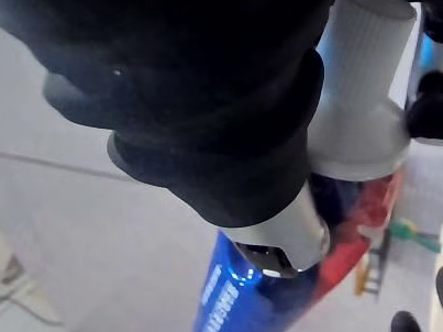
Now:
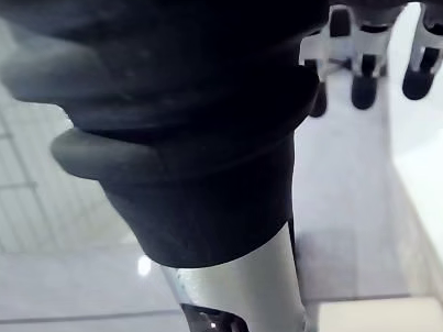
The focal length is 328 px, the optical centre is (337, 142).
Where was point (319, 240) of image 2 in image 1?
[424, 167]
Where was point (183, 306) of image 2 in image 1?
on the gripper
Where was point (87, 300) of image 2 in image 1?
hidden
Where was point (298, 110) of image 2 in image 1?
on the gripper
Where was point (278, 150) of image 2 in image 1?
on the gripper
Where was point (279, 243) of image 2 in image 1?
on the gripper
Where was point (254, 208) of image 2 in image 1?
on the gripper
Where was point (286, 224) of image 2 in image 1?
on the gripper
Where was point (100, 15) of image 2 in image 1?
on the gripper
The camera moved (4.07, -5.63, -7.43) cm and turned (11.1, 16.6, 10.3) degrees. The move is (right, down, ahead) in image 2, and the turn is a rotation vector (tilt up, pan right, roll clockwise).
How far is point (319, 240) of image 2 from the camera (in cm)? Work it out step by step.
In image 1: (424, 167)
Lens distortion: small
With the camera's turn undone = (424, 167) rotated by (-11.1, -16.6, -10.3) degrees = (337, 223)
Disparity in x = 337 - 319 = 18 px
Pixels from centre = 337 - 337 = 0 px
Depth = (focal length × move right - pixels from centre × move ahead) / disparity = (328 × 4.07 - 0 × (-7.43)) / 18 = (1334.96 - 0) / 18 = 1334.96 / 18 = 74.2 cm
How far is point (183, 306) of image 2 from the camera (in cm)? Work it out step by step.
In image 1: it moves with the camera, so can't triangulate
Estimated depth ≈ 8.0 cm
